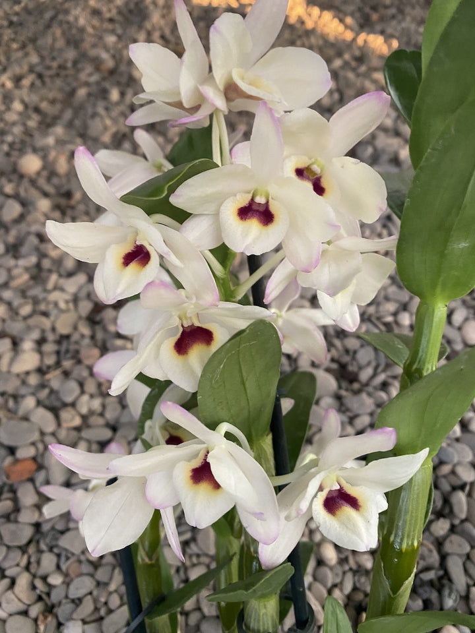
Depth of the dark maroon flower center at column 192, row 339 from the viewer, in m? 0.396 m.
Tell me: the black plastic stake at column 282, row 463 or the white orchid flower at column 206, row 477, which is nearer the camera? The white orchid flower.
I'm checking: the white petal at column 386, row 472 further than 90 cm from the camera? No.
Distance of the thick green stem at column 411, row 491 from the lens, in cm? 45.0 cm.
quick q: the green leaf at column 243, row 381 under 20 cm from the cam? No.
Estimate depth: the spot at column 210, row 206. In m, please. 0.380 m.
